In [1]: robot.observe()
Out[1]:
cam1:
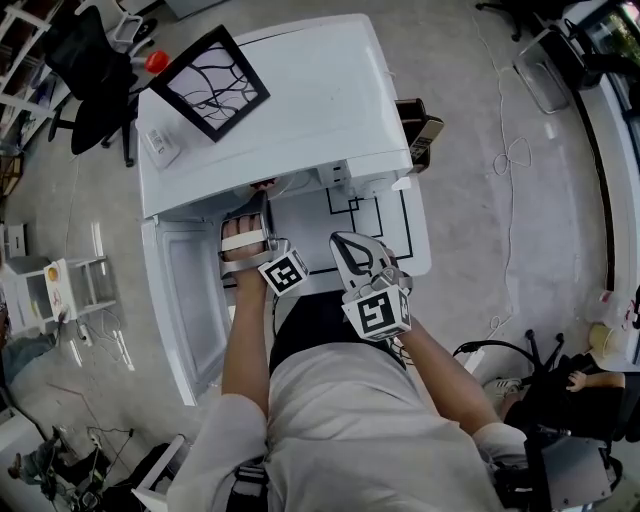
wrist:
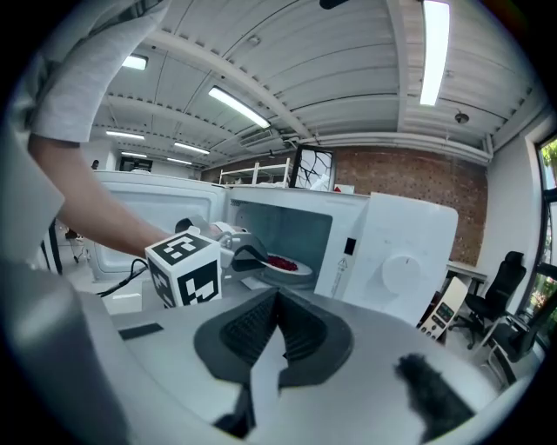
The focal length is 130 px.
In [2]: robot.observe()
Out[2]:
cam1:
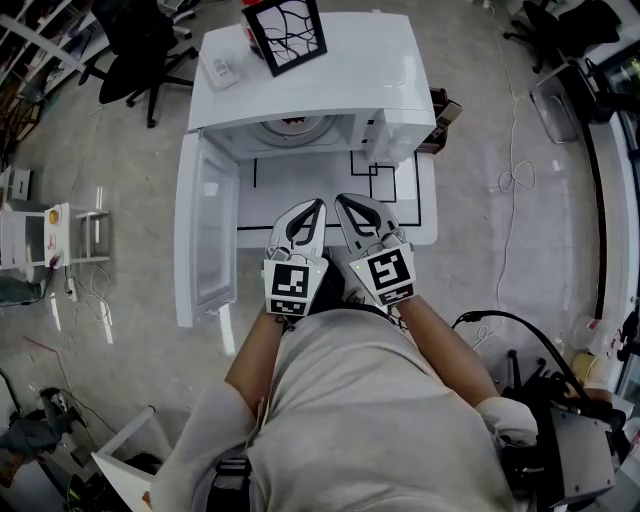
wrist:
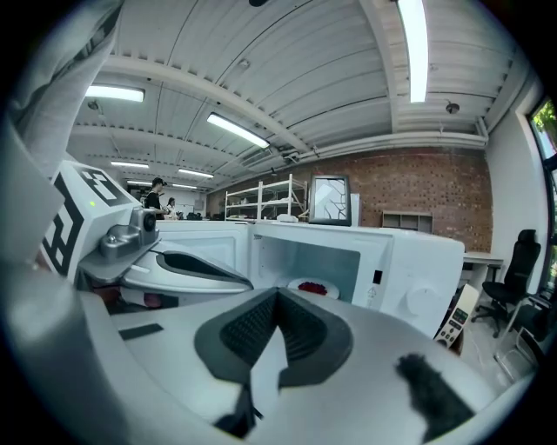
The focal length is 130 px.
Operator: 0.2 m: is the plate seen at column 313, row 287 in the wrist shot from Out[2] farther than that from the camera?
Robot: yes
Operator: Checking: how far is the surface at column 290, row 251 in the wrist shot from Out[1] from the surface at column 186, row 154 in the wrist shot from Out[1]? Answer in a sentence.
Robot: It comes to 5.81 m.
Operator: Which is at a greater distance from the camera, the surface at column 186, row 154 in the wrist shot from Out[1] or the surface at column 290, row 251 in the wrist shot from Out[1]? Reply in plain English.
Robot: Probably the surface at column 186, row 154 in the wrist shot from Out[1].
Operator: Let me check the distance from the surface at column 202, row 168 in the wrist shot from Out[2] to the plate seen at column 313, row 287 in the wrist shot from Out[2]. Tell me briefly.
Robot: About 5.36 m.
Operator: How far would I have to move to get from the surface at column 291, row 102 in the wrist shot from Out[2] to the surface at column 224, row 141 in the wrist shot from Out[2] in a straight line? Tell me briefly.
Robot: roughly 1.88 m
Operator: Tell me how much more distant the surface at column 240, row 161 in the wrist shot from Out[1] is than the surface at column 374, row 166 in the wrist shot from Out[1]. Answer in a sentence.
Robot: The surface at column 240, row 161 in the wrist shot from Out[1] sits 2.43 m further back.
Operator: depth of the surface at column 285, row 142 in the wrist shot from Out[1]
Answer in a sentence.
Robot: The depth is 2.93 m.
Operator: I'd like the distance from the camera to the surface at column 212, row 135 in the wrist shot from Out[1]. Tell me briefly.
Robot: 3.24 m from the camera.
